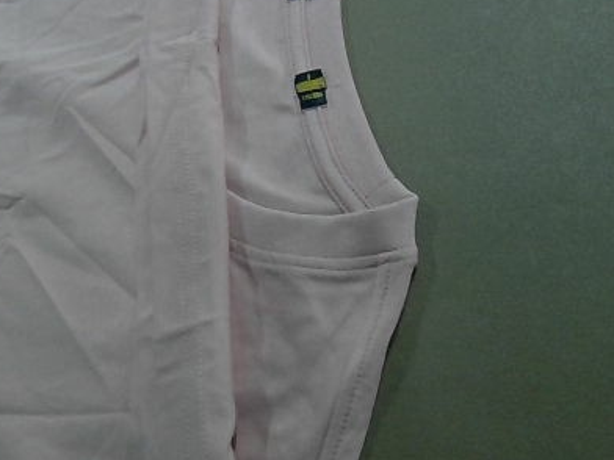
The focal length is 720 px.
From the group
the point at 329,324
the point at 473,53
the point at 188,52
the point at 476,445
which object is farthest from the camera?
the point at 188,52

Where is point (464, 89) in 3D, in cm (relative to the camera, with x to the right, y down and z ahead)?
(6.0, -5.3, 27.4)

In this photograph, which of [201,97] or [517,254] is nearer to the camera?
[517,254]

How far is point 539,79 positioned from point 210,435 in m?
0.174

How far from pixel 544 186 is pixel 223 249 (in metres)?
0.117

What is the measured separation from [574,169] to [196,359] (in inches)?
5.82

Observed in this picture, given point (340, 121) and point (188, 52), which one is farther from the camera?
point (188, 52)

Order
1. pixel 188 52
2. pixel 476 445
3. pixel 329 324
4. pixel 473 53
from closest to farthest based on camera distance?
pixel 476 445, pixel 329 324, pixel 473 53, pixel 188 52

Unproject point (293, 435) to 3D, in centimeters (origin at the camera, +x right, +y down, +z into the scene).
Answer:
(-0.5, 6.8, 24.5)

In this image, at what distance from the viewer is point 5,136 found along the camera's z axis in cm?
31.7

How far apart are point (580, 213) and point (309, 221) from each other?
93mm

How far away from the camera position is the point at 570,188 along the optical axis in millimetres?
252

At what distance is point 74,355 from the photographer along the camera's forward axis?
0.273 metres

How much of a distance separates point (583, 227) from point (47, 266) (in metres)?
0.202

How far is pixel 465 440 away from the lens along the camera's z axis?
0.233 m

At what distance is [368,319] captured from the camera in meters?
0.251

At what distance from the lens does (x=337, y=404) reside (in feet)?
0.803

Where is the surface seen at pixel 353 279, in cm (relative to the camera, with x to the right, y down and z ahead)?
(1.6, 1.7, 25.8)

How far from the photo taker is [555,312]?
0.240m

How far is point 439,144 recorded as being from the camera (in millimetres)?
269

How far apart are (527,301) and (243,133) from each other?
4.92 inches

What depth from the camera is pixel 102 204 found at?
0.293m

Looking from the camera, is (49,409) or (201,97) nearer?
(49,409)
